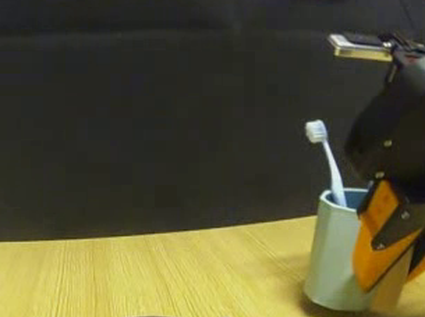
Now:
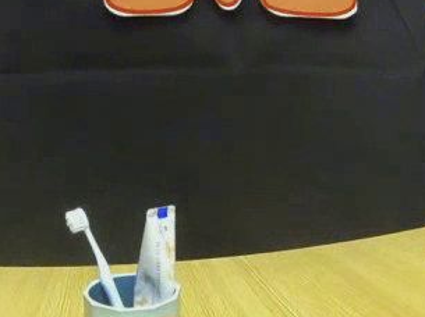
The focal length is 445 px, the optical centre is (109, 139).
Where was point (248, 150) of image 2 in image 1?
[246, 117]
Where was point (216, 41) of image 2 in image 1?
[214, 4]
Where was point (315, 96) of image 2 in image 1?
[312, 63]
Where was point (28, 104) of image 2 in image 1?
[21, 70]
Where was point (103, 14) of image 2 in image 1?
out of view
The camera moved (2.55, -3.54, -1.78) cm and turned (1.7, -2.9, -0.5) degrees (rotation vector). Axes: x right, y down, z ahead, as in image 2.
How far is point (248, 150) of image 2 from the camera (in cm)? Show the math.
Match in image 1: (246, 117)
Lens distortion: too large to triangulate
Depth by eye ≈ 62.9 cm
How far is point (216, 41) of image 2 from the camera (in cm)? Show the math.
Match in image 1: (214, 4)
Lens distortion: too large to triangulate
Depth by eye ≈ 59.6 cm
